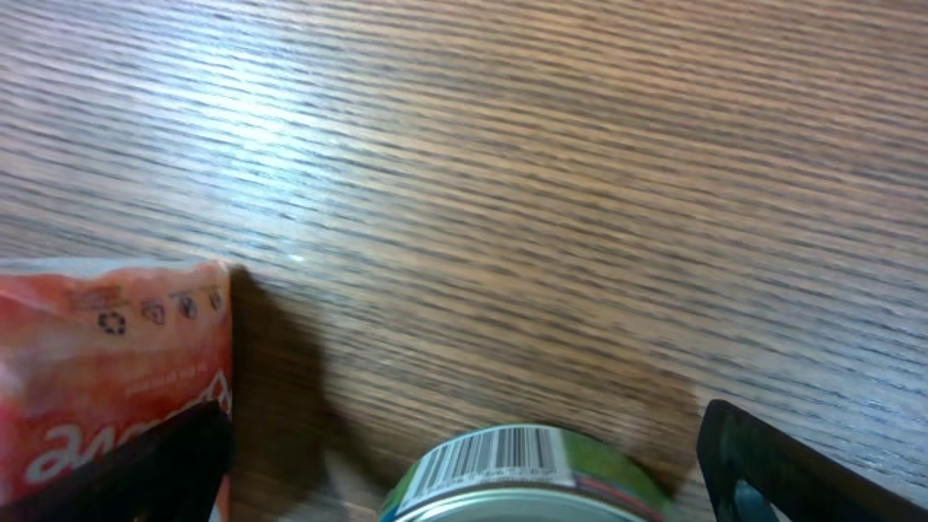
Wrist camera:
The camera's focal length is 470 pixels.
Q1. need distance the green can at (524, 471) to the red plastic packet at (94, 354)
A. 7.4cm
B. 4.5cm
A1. A

